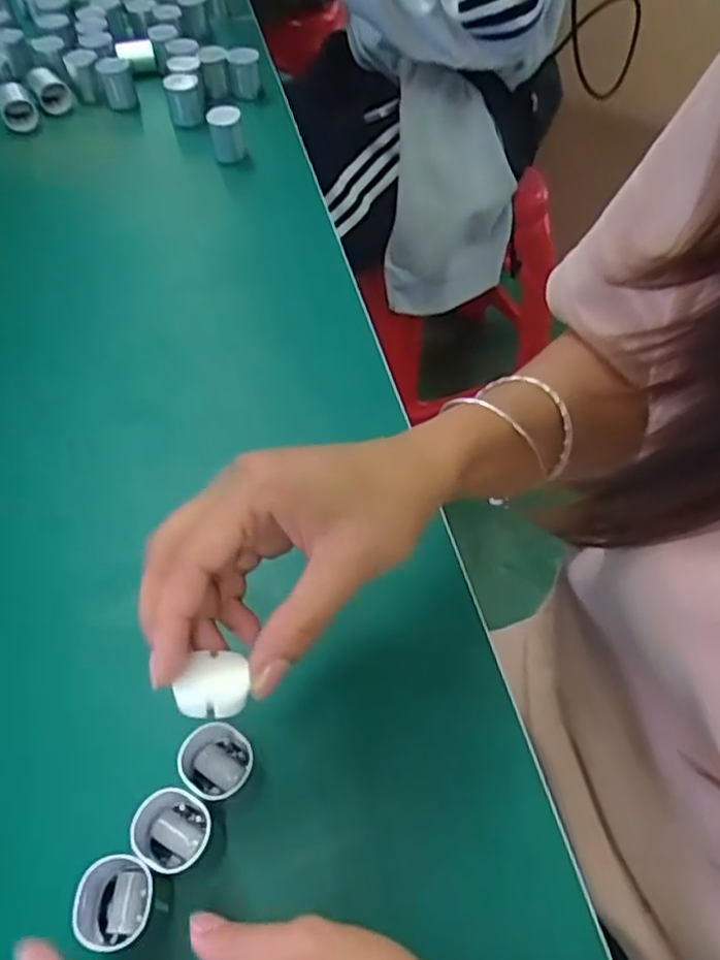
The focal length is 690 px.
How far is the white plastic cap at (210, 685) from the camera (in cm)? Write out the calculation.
Edges: (172, 685), (250, 685)
True size ≈ 2.8 cm
Apparent size = 250 - 172 = 78 px
Distance from the camera = focal length × true size / apparent size = 690 × 2.8 / 78 = 24.8 cm
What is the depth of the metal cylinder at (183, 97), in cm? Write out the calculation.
Edges: (178, 73), (190, 129)
True size ≈ 5.5 cm
Apparent size = √((190 - 178)² + (129 - 73)²) = 57 px
Distance from the camera = focal length × true size / apparent size = 690 × 5.5 / 57 = 66.6 cm
